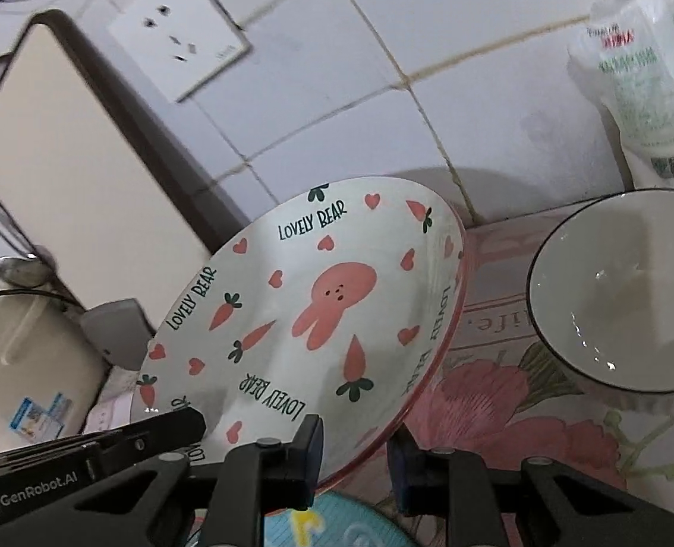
The segment joining the spot at (507,448) and the pale blue patterned dish near (339,524) has a length of 0.091 metres.
The segment joining the spot at (170,127) and the white black-rimmed ceramic bowl near (654,299) has a length of 0.371 metres.
The segment joining the spot at (646,514) and the spot at (131,482) has a length of 0.097 metres.
The segment joining the spot at (239,36) and the spot at (349,142) has a length of 0.115 metres.
Seen from the camera, the white black-rimmed ceramic bowl near (654,299) lies at a depth of 0.188 metres.
The pale blue patterned dish near (339,524) appears at a camera distance of 0.181 metres.
